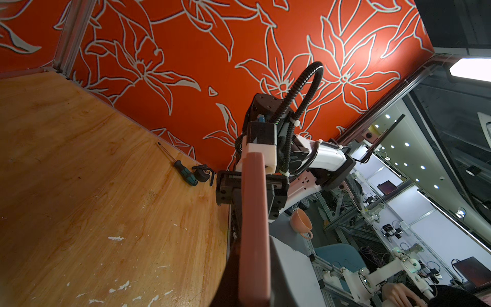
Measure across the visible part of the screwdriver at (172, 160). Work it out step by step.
Real size ≈ 21.3 cm
Edge pixels: (157, 143), (196, 185)
Apparent size = √((196 − 157)² + (185 − 143)²) = 57 px
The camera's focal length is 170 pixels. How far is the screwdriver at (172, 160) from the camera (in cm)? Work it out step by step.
Depth = focal length × real size ÷ apparent size = 170 × 21.3 ÷ 57 = 63.5 cm
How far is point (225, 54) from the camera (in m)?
0.625
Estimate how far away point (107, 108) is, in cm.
59.4
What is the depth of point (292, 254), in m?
0.772
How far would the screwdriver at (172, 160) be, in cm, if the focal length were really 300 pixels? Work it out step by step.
Depth = focal length × real size ÷ apparent size = 300 × 21.3 ÷ 57 = 112.1 cm
